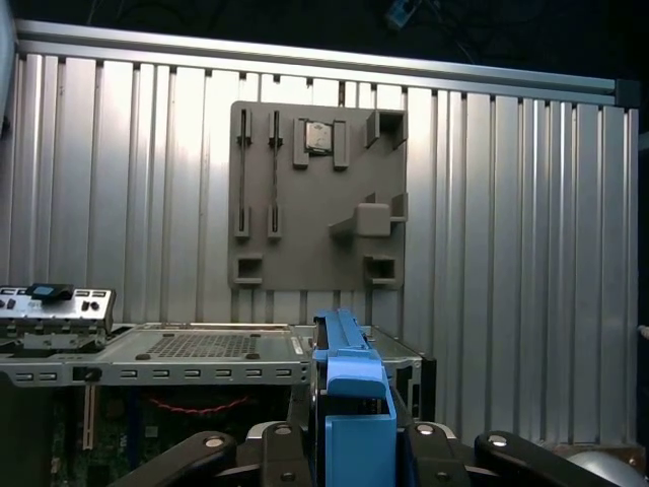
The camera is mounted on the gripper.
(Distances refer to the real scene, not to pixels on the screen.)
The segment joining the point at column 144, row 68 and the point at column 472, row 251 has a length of 44.9cm.
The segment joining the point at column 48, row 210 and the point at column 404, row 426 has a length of 47.0cm.
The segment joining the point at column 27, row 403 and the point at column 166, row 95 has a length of 34.5cm.
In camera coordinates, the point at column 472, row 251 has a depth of 50.8cm.
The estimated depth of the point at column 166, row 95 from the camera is 45.9cm.
